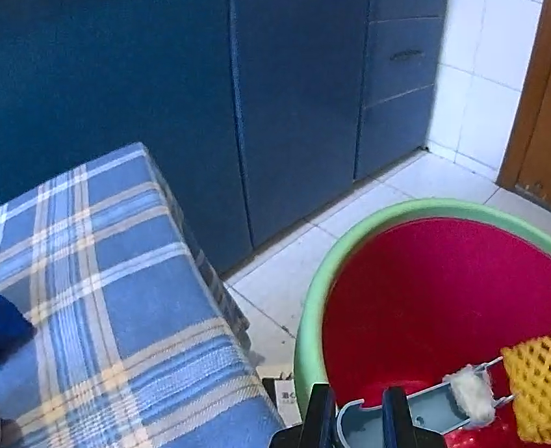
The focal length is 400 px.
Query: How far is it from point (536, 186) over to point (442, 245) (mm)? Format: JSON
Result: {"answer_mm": 1079}
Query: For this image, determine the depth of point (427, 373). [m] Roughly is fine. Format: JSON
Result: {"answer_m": 0.38}
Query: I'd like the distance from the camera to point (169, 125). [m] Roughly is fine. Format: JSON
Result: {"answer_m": 0.67}
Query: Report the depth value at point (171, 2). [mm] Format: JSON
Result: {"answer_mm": 558}
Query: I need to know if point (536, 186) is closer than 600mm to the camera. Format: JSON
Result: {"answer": false}
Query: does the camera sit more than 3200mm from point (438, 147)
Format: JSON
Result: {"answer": false}
